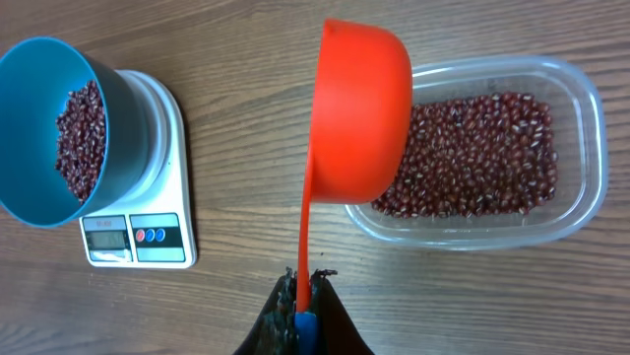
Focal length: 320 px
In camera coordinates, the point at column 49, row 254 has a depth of 42.8 cm.
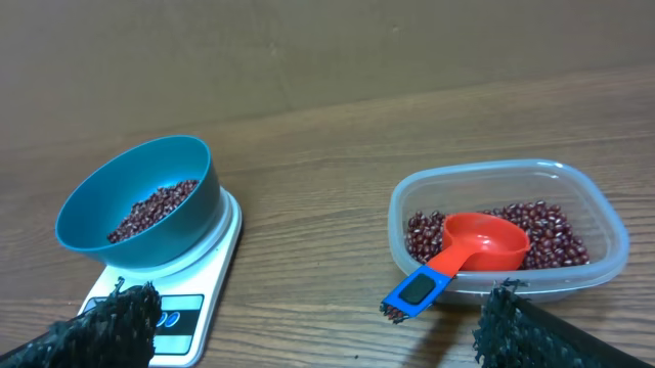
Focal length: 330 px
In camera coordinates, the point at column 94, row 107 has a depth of 66.2 cm.
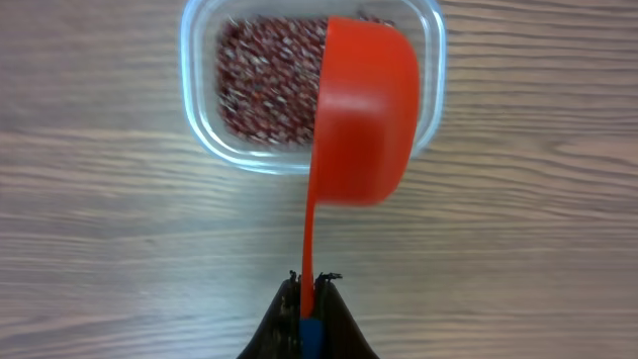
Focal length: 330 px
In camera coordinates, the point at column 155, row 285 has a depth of 28.6 cm.
